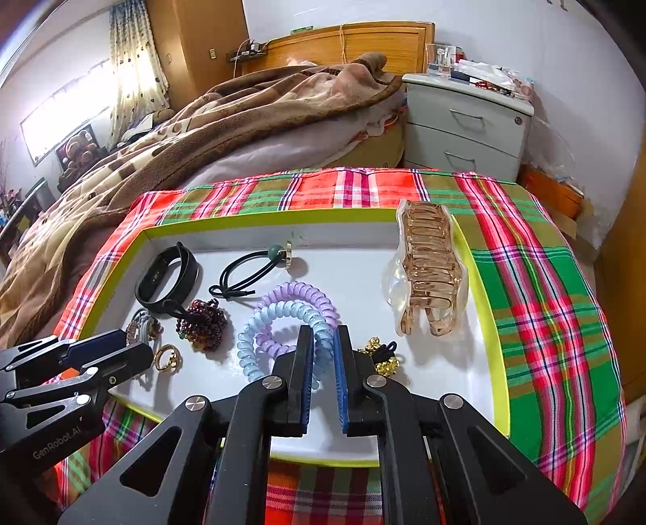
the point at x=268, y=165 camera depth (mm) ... 456
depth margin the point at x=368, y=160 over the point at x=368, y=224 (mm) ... 492
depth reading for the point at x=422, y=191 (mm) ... 225
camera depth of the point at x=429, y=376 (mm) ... 118
